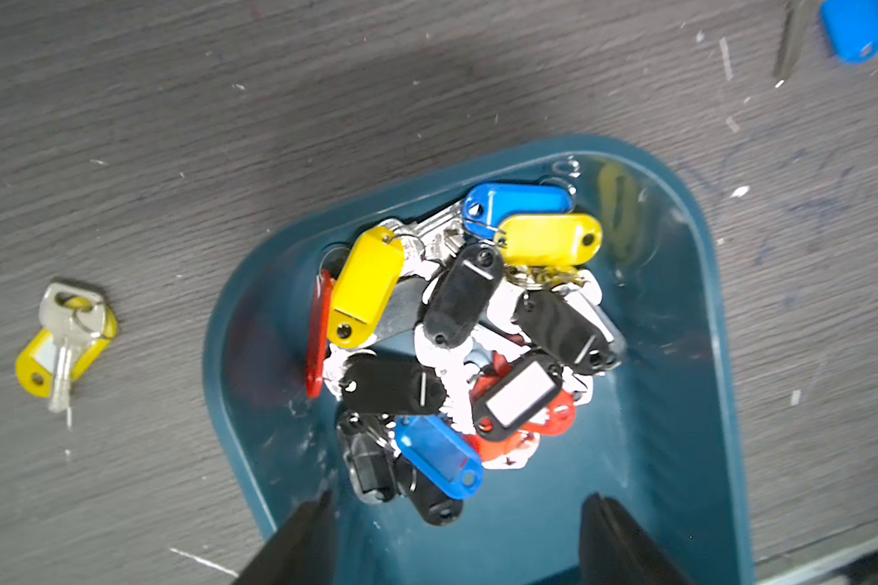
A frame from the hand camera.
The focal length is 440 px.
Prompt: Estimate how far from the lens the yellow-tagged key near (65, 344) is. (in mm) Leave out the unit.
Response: 180

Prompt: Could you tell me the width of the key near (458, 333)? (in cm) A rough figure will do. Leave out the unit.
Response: 2

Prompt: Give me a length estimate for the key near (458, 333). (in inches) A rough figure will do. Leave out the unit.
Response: 2

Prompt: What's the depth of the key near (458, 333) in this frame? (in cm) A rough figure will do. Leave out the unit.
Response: 18

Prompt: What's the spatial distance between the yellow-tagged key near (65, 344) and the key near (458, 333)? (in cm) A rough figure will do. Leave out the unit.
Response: 16

